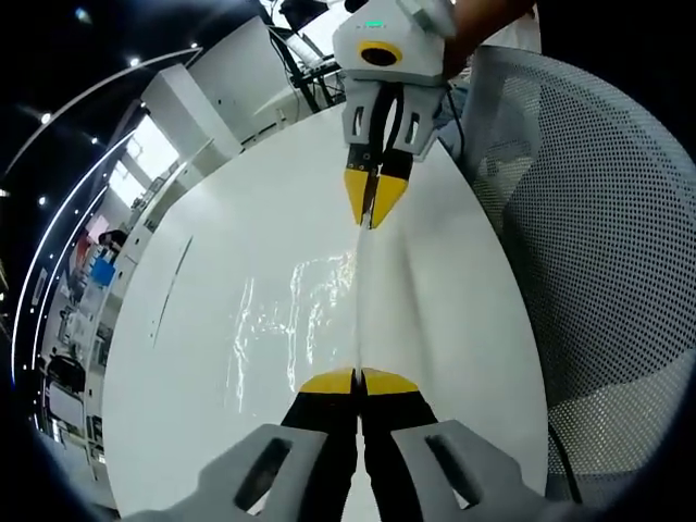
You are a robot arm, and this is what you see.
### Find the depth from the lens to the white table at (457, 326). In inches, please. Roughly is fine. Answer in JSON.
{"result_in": 6}

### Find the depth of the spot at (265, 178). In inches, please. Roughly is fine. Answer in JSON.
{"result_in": 18}

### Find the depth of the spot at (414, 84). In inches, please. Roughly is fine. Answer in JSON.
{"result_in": 5}

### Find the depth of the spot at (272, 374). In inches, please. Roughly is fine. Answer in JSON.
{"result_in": 8}

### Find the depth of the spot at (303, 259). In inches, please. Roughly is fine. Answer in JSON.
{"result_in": 11}

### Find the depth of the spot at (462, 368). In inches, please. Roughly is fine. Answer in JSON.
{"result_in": 6}

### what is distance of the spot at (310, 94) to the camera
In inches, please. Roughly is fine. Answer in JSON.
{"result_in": 28}

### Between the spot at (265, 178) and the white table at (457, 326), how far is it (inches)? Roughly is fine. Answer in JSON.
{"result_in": 19}

